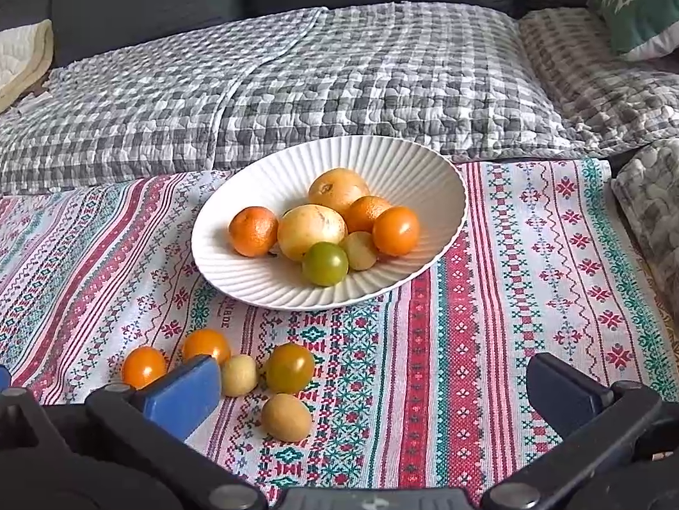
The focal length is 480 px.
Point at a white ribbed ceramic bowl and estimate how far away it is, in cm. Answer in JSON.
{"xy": [400, 171], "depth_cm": 40.1}
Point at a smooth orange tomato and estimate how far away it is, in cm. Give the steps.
Location: (396, 229)
Edge pixels: (395, 206), (395, 255)
Span in pixels = 255 - 206 = 49 px
Real span ≈ 3.3 cm
Depth = focal length * real span / span in pixels = 480 * 3.3 / 49 = 32.3 cm
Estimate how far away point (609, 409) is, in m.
0.076
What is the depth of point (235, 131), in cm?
48.5
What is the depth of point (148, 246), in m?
0.402
